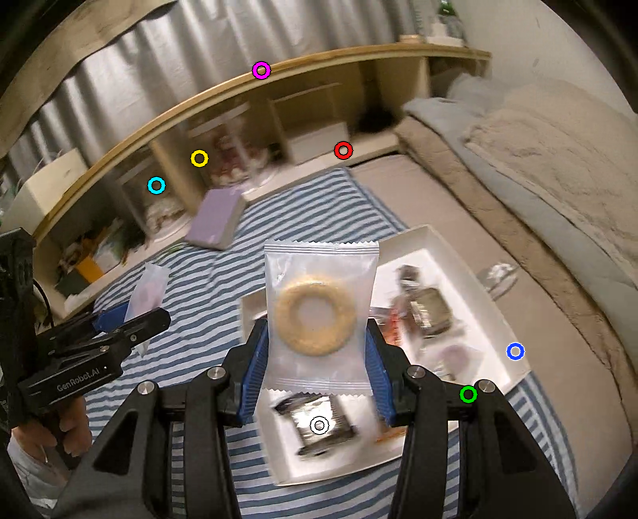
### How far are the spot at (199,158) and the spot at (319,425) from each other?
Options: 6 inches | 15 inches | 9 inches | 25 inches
25 inches

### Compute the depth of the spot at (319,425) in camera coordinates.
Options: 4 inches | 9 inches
9 inches

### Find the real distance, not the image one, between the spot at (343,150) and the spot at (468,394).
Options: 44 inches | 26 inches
26 inches

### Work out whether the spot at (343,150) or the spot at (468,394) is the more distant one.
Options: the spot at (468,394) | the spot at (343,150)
the spot at (343,150)

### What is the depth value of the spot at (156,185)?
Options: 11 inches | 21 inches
21 inches

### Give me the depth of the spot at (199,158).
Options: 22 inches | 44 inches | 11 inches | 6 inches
22 inches

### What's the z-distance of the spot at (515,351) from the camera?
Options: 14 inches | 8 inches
8 inches

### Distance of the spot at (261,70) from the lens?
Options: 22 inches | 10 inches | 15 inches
15 inches

